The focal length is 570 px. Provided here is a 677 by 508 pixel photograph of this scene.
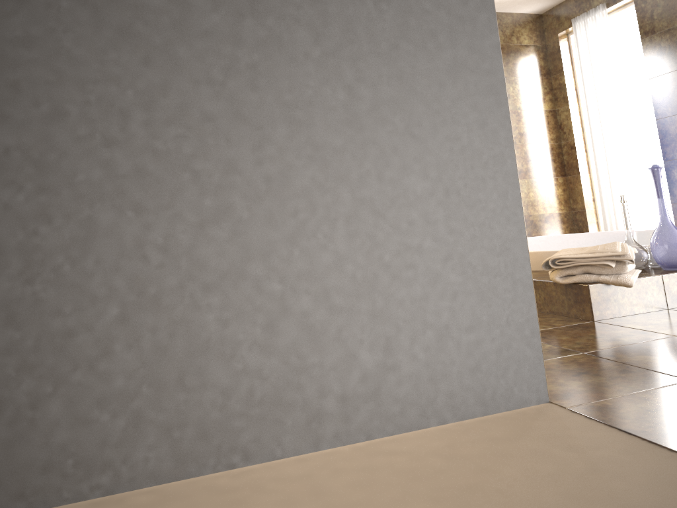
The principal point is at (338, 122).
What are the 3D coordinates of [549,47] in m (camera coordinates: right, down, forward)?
(2.27, -0.81, 6.15)

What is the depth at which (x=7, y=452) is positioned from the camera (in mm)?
887

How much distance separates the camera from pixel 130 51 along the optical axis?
3.49 ft

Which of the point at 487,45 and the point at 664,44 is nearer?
the point at 487,45

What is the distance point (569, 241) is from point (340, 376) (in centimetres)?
343

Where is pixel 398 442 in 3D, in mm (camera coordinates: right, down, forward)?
(109, 582, 1040)

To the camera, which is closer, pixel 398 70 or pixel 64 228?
pixel 64 228

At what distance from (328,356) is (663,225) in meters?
1.74

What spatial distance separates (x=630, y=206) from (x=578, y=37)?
5.61 feet

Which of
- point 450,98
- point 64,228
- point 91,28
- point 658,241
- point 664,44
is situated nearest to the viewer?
point 64,228

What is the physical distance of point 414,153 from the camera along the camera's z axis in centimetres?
120

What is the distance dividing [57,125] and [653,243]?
2.17 metres

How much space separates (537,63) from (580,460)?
561cm

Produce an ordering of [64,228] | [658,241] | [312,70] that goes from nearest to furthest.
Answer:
[64,228] < [312,70] < [658,241]

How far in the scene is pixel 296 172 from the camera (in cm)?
112

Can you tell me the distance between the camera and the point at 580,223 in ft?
18.9

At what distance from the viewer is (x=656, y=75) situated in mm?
4864

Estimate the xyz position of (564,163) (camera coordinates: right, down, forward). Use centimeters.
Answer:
(236, 42, 596)

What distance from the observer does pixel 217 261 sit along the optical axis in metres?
1.04

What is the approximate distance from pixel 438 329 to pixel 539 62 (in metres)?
5.45

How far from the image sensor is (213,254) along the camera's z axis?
3.41ft

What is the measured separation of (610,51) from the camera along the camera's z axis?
17.4ft

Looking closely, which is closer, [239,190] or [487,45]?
[239,190]
